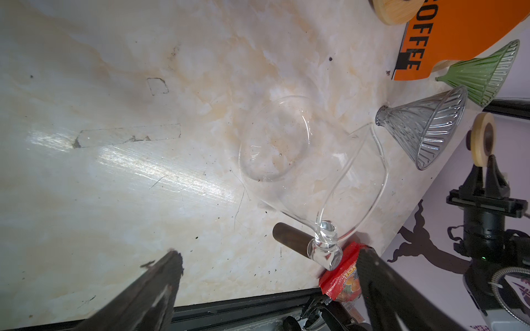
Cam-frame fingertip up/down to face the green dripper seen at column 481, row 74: up
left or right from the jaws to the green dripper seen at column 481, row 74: right
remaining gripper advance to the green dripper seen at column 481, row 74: 9.7 inches
